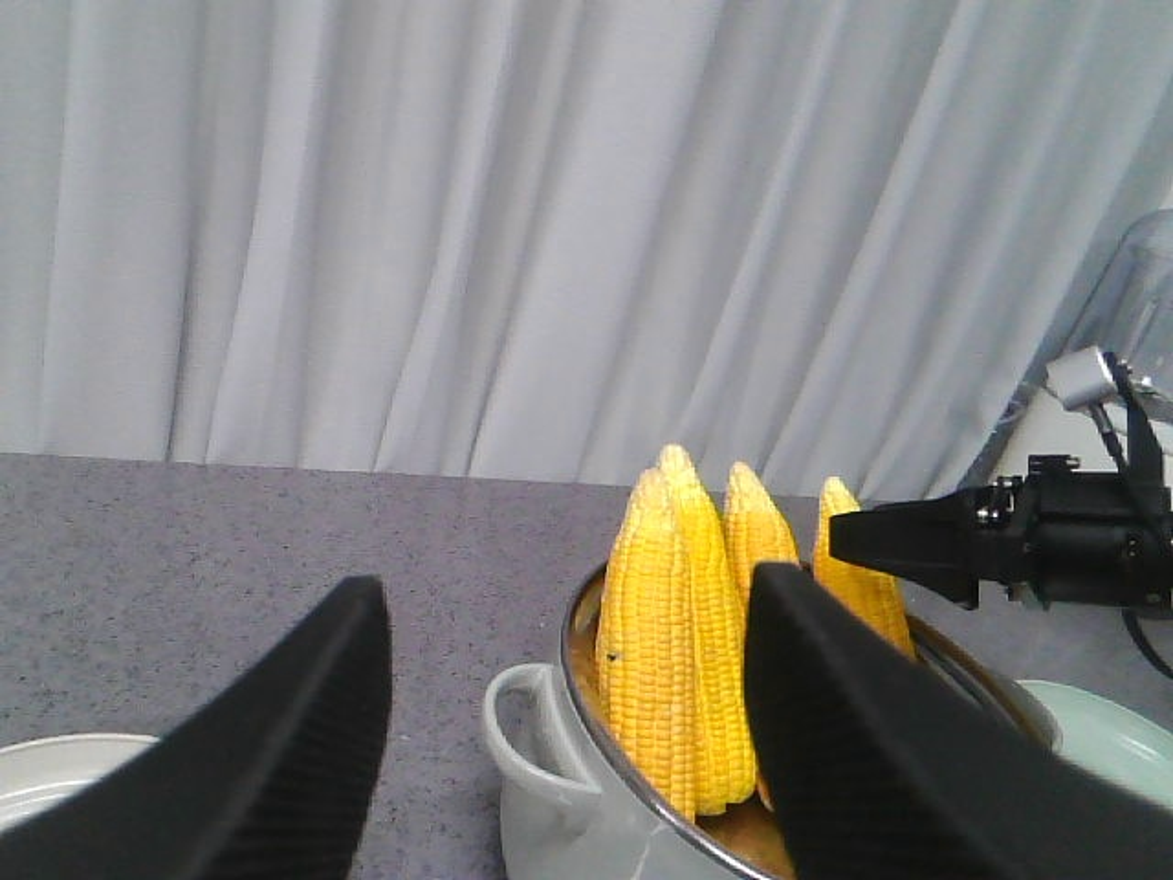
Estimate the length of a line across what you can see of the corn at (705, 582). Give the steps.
Actual size: about 16.9 cm
Opposite edges: (692, 462), (730, 801)
Size in the image = sqrt((730 - 692)^2 + (801 - 462)^2) = 341 px
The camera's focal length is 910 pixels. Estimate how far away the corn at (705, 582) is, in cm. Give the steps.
Depth = focal length * actual size / size in the image = 910 * 16.9 / 341 = 45.1 cm
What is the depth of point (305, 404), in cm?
74.1
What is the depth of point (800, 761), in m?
0.100
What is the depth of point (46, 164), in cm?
60.8
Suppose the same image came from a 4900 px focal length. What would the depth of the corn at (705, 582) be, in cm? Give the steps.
Depth = focal length * actual size / size in the image = 4900 * 16.9 / 341 = 242.8 cm
